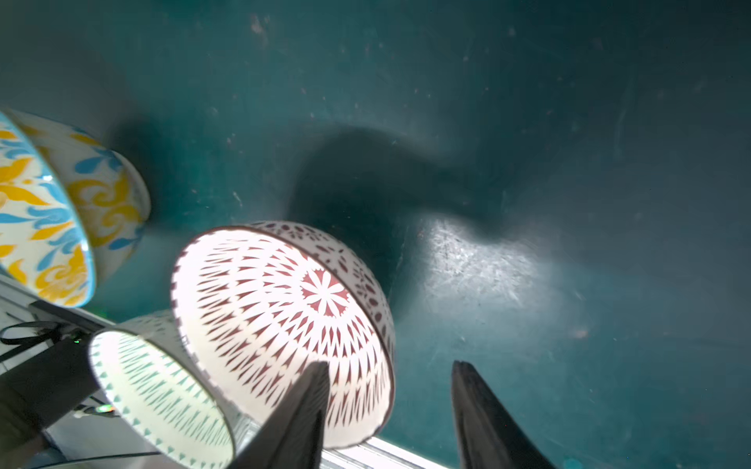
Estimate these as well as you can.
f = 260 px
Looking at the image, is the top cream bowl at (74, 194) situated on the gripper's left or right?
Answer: left
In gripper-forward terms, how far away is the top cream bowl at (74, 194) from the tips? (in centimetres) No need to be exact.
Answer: about 6cm
